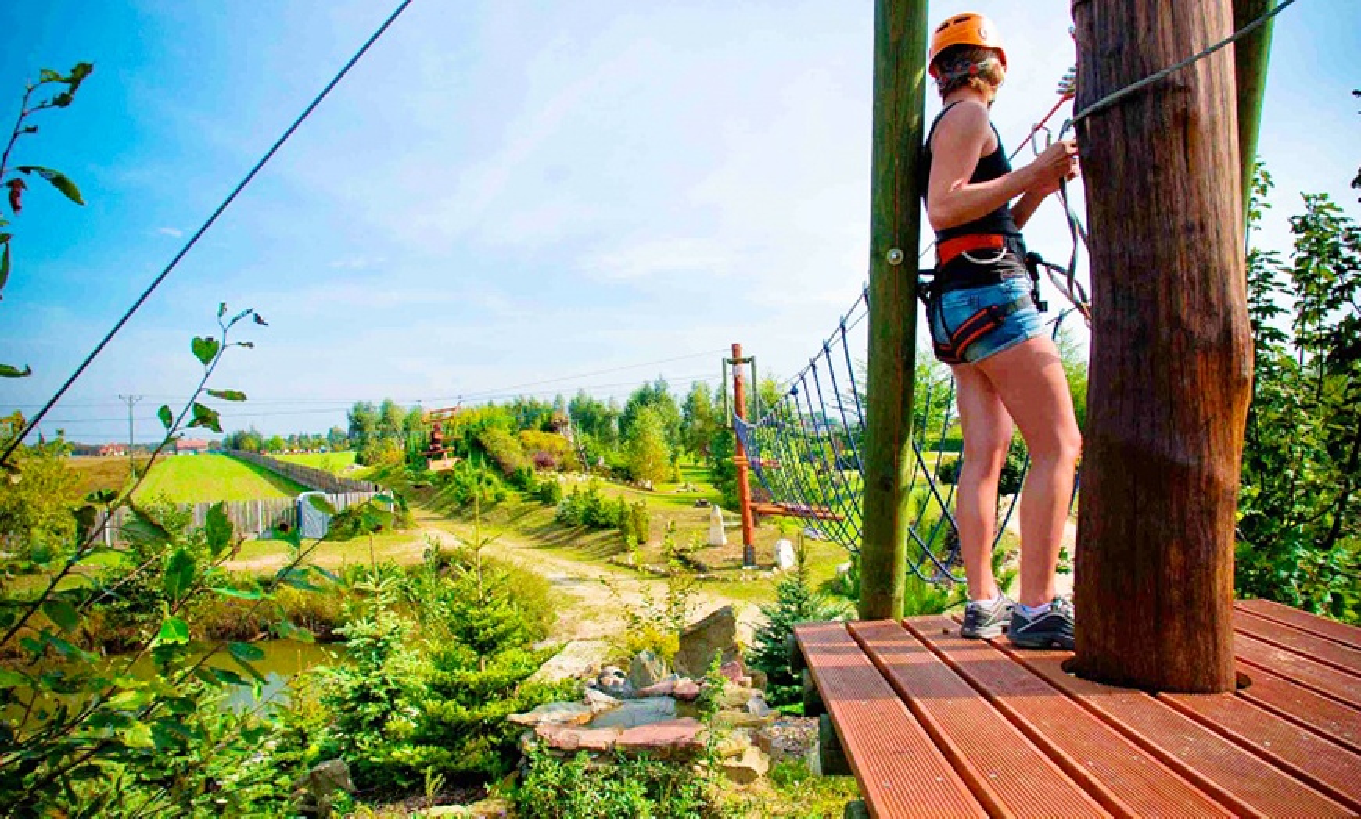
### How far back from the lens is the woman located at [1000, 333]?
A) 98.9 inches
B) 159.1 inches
A

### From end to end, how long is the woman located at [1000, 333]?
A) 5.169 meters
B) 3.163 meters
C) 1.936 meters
C

